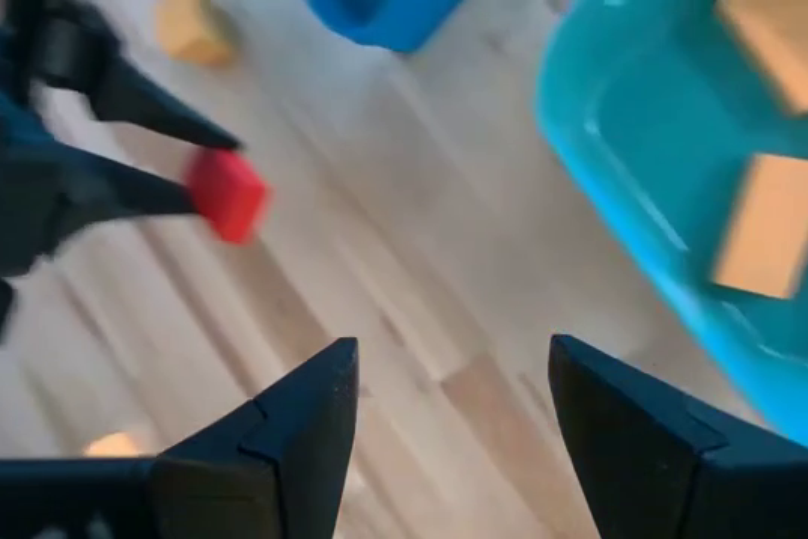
Q: If the robot was trying to centre the orange block at [789, 190], did its aim overshoot to the left?
A: yes
Q: From the camera's perspective, if the gripper moves sideways to knock the orange block at [789, 190] aside, is the gripper side farthest from the orange block at [789, 190] its right or left?
A: left
